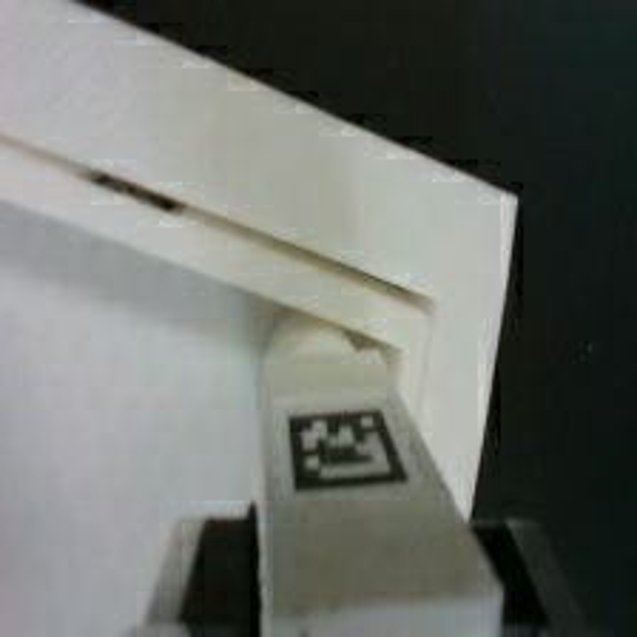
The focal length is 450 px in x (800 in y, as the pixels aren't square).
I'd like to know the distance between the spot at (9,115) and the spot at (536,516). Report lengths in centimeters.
17.8
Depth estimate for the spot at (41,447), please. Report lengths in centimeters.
13.4
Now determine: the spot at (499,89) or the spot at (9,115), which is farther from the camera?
spot at (499,89)
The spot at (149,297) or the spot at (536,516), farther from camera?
spot at (536,516)
